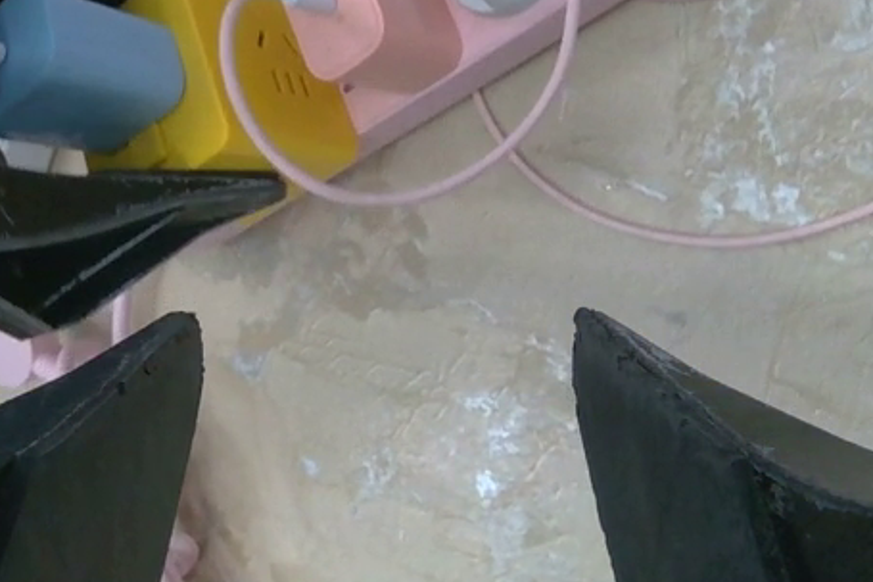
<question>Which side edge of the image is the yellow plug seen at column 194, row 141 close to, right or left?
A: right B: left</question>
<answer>B</answer>
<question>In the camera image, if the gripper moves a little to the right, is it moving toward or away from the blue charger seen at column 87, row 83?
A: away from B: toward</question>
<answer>A</answer>
